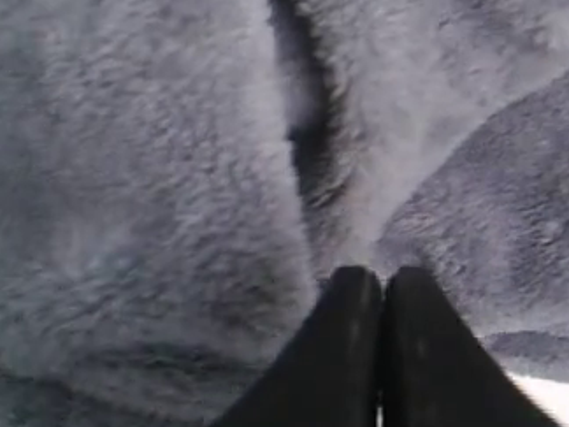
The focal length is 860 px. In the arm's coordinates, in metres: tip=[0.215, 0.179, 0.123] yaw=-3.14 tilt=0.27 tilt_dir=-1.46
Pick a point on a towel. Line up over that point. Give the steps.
Towel: at (392, 30)
Spot straight below the gripper: (381, 247)
Gap right in the picture: about 0.000 m
Gap up in the picture: about 0.049 m
Picture right, in the arm's axes = (cos(yaw), sin(yaw)) = (cos(-3.14), sin(-3.14)) = (-1.000, -0.002)
Picture up, in the arm's axes = (-sin(yaw), cos(yaw)) = (0.002, -1.000)
Move = gap right * picture right + gap up * picture up = 0.000 * (-1.000, -0.002) + 0.049 * (0.002, -1.000) = (0.000, -0.049) m
Target = tip + move = (0.215, 0.179) + (0.000, -0.049) = (0.215, 0.130) m
Length of the move = sqrt(0.000^2 + (-0.049)^2) = 0.049 m
Lined up to begin with (within 0.02 m)? 0.049 >= 0.02, so no
